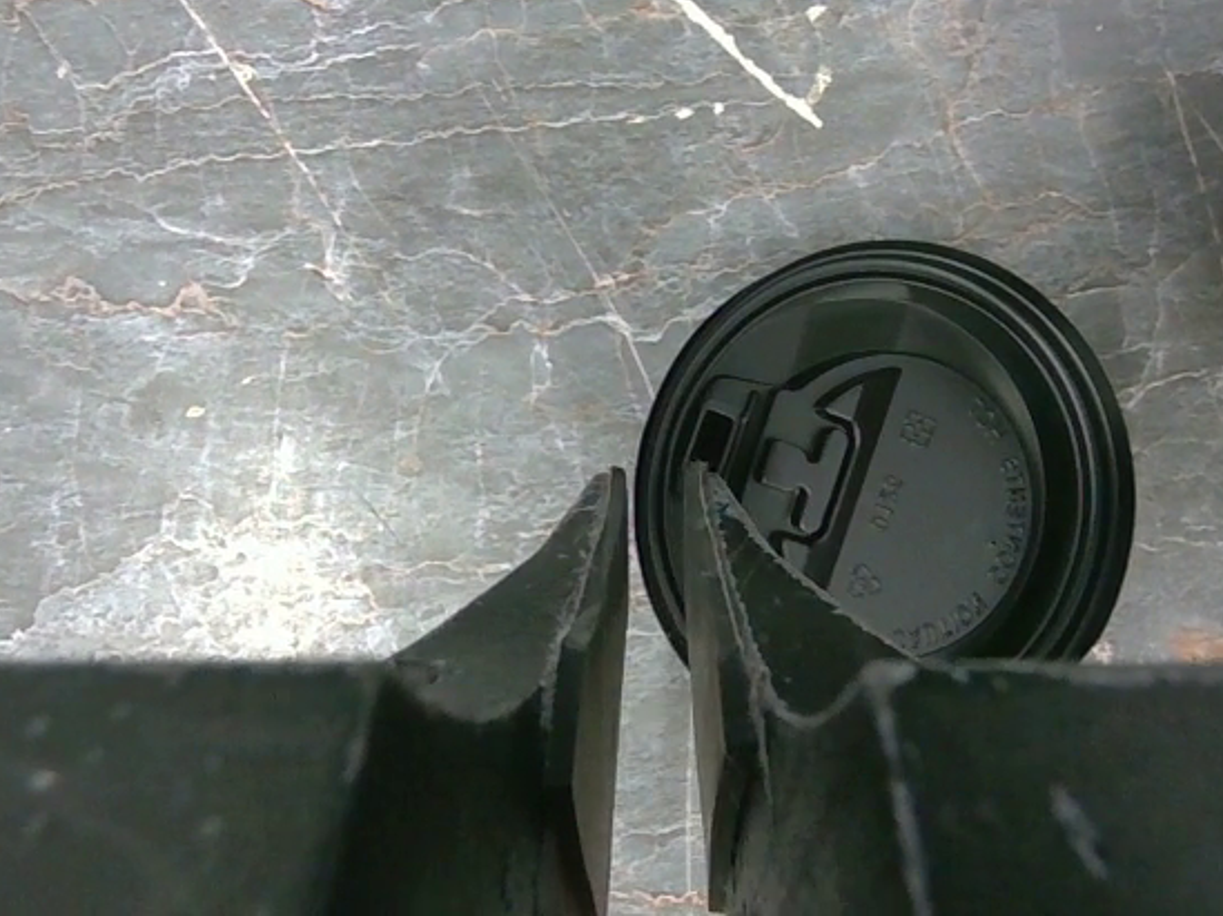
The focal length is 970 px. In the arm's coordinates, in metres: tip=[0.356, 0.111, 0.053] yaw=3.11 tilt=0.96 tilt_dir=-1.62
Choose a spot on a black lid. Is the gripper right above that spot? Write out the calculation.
Black lid: at (889, 397)
Going straight down, the gripper lands at: (653, 489)
Error right in the picture ≈ 0.043 m
Error up in the picture ≈ 0.016 m
Picture right, in the arm's axes = (cos(yaw), sin(yaw)) = (cos(3.11), sin(3.11)) = (-1.000, 0.032)
Picture up, in the arm's axes = (-sin(yaw), cos(yaw)) = (-0.032, -1.000)
Move = error right × picture right + error up × picture up = 0.043 × (-1.000, 0.032) + 0.016 × (-0.032, -1.000) = (-0.044, -0.015) m
Goal = tip + move = (0.356, 0.111) + (-0.044, -0.015) = (0.312, 0.096) m
Length of the move = √((-0.044)² + (-0.015)²) = 0.046 m
Lined up (within 0.02 m)? 0.046 ≥ 0.02, so no
